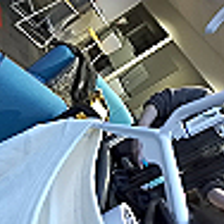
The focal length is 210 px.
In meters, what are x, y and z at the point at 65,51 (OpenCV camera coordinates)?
(-0.345, -0.456, 1.649)

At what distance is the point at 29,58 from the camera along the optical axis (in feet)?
9.328

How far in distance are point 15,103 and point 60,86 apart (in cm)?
86.0

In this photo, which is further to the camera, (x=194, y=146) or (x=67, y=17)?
(x=67, y=17)

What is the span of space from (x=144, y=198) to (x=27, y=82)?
27.92 inches

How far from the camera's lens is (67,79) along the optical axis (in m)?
1.654

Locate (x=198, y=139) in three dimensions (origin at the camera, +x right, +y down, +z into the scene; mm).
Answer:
(344, 108, 817)

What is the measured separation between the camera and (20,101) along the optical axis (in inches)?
31.77

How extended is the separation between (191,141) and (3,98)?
71.4 cm

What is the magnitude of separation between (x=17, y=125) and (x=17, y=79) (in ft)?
0.612

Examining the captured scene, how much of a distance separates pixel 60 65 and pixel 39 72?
16.2cm

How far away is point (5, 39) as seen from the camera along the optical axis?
8.478ft

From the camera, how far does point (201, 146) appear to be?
0.813 meters

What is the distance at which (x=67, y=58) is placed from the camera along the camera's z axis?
1645 millimetres

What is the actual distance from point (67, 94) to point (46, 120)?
791 mm

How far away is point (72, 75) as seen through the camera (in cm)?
166.3

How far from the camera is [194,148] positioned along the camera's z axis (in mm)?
822

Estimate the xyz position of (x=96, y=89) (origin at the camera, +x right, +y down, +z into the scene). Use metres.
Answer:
(-0.130, -0.194, 1.865)

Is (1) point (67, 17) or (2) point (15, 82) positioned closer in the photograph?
(2) point (15, 82)

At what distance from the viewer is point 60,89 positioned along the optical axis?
165.1 cm
